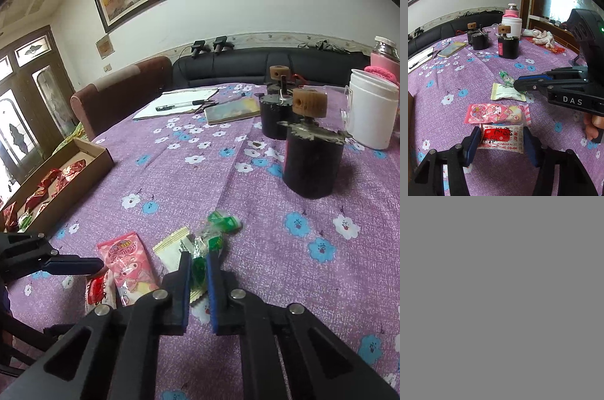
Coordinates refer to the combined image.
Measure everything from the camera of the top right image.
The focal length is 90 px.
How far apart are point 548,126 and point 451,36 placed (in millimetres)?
1340

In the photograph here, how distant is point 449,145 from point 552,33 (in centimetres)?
125.8

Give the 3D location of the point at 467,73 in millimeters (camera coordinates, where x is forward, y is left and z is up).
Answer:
(192, 87, 57)

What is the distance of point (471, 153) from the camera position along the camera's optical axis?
69 mm

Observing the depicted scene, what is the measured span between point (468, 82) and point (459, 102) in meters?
0.05

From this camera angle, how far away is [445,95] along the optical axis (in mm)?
153

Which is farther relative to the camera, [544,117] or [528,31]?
[528,31]

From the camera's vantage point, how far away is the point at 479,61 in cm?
21.9

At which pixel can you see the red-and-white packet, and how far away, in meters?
(500, 138), 0.105 meters

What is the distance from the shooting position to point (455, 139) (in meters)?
0.11

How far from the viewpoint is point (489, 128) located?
11.3cm

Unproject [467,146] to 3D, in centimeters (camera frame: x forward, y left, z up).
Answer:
(7.0, 3.5, -4.4)

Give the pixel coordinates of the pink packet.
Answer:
[497, 113]

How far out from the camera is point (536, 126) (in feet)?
0.44

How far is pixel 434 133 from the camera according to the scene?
0.11 metres

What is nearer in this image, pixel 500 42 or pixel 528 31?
pixel 500 42

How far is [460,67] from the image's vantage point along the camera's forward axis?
207 millimetres

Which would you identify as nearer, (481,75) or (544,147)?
(544,147)

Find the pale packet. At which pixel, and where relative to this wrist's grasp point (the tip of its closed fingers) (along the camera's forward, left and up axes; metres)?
(507, 93), offset (0.023, -0.009, 0.050)

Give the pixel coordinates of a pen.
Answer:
(418,62)

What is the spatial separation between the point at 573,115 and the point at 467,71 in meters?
0.26
